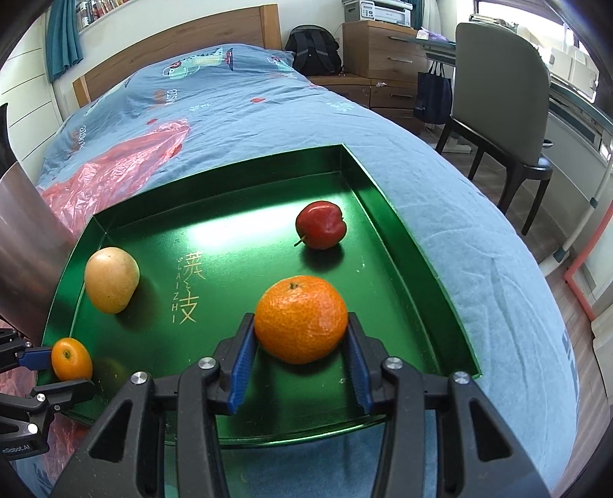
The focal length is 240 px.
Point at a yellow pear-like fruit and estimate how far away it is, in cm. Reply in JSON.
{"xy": [111, 280], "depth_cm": 12.8}
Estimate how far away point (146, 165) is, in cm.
28.9
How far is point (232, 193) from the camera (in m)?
0.22
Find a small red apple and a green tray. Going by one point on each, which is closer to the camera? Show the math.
Small red apple: at (321, 225), depth ≈ 14.9 cm
Green tray: at (373, 220), depth ≈ 17.4 cm
Comparison: 14.9 < 17.4
Closer to the camera: small red apple
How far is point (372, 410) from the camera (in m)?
0.06
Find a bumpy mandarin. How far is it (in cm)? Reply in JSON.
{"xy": [301, 320], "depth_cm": 9.5}
